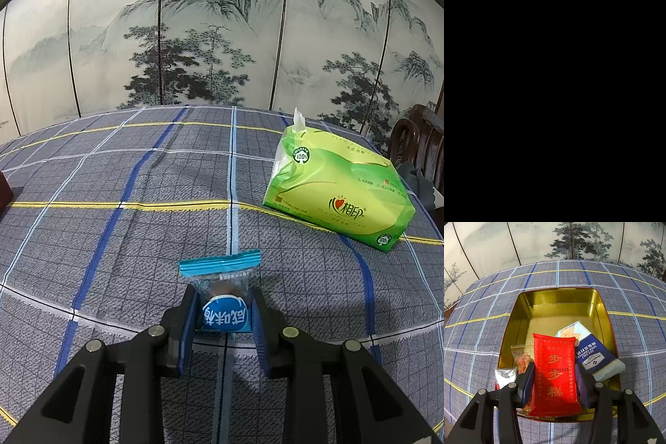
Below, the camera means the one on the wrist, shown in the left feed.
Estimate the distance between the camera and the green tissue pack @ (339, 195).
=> 14.3 cm.
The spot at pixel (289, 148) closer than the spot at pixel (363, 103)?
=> Yes.
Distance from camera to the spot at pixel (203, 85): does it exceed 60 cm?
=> Yes.
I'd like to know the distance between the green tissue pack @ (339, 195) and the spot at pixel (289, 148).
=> 5.6 cm.
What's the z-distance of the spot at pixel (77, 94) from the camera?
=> 72.5 cm.
